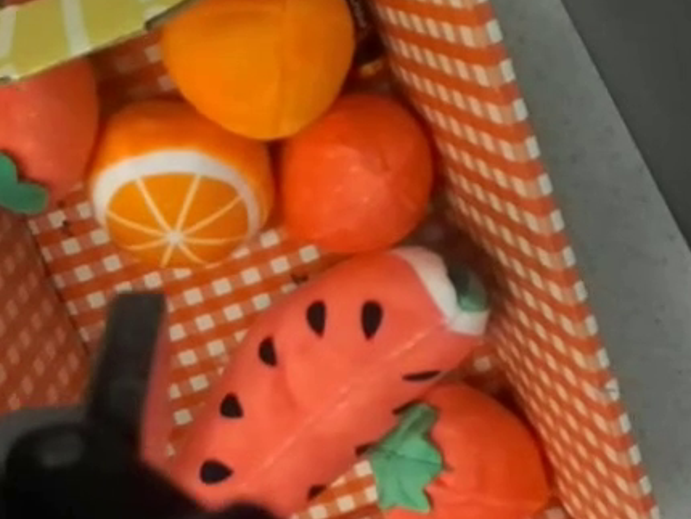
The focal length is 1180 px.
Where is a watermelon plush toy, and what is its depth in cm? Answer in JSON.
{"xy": [344, 352], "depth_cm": 35.6}
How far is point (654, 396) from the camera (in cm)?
43.5
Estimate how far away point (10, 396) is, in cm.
35.4
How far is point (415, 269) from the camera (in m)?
0.345
